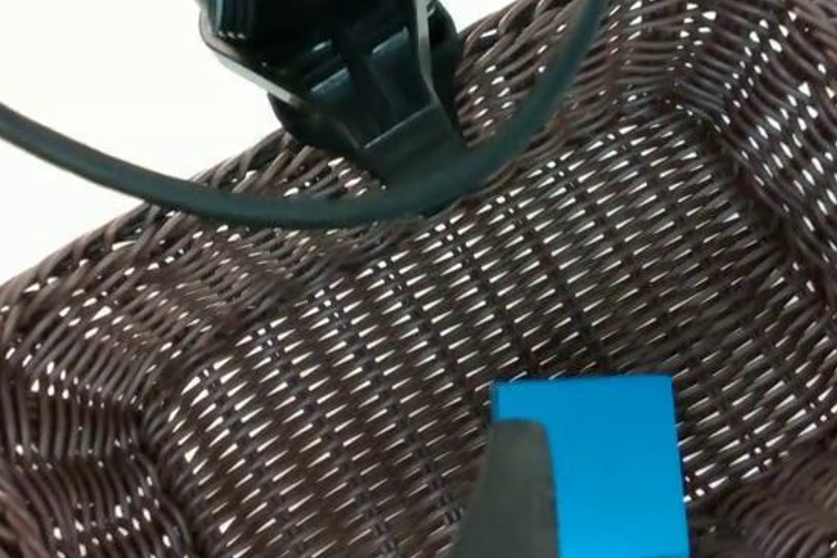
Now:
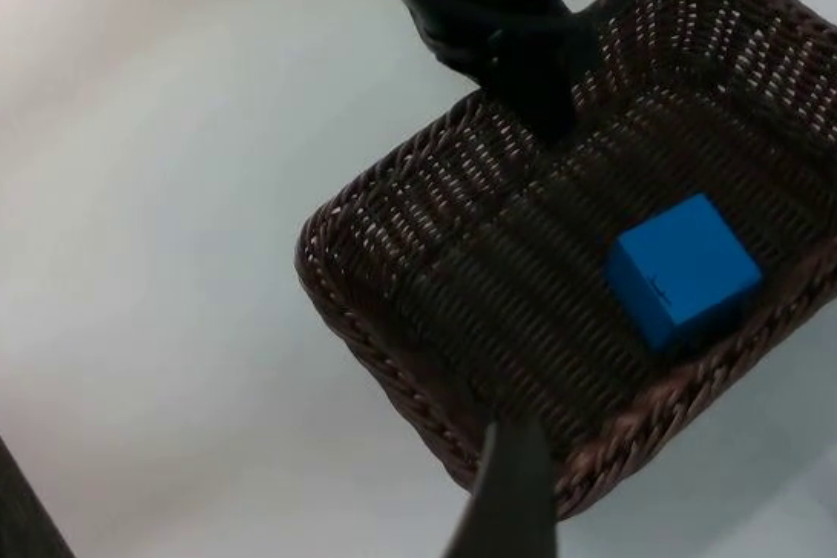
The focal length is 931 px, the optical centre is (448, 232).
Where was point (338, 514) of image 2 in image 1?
out of view
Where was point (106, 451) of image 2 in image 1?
hidden
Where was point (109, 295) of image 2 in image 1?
hidden
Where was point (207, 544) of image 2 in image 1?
out of view
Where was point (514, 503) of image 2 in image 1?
on the gripper
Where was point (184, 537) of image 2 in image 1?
out of view
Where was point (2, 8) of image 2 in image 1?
out of view
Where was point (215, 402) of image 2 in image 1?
hidden
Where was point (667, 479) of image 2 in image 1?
out of view
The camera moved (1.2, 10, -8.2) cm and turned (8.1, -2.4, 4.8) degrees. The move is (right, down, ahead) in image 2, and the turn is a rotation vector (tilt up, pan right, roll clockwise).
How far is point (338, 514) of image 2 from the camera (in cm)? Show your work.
In image 1: out of view, so can't triangulate
Depth ≈ 47.2 cm
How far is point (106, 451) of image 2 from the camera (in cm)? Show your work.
In image 1: hidden, so can't triangulate
Depth ≈ 49.8 cm
